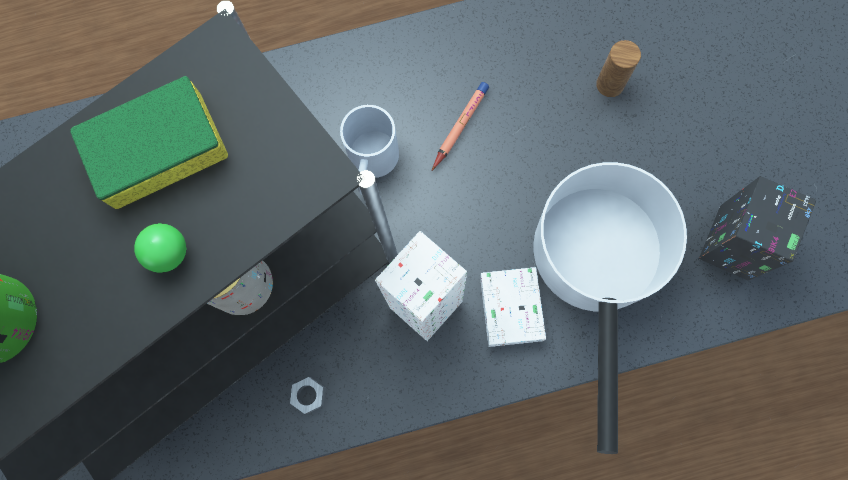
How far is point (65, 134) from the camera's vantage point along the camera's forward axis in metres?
0.645

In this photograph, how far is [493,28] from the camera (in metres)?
1.029

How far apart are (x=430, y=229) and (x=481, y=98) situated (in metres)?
0.193

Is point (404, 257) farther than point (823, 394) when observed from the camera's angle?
No

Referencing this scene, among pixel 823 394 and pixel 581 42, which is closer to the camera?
pixel 581 42

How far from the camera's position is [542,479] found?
1.721 m

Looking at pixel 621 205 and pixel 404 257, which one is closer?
pixel 404 257

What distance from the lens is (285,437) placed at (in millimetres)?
910

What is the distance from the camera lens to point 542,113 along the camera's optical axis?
998 millimetres

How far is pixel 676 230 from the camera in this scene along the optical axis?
0.884 m

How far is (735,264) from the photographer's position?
0.906 m

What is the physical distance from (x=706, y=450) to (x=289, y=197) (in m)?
1.448

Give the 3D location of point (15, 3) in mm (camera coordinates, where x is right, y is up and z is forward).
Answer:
(-1137, 659, 2044)

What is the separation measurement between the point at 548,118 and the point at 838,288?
1.405ft

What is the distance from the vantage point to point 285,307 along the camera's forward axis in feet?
3.088

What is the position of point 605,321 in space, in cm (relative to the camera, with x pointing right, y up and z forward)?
(20.6, -9.3, 83.5)

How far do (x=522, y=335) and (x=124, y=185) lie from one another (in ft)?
1.650
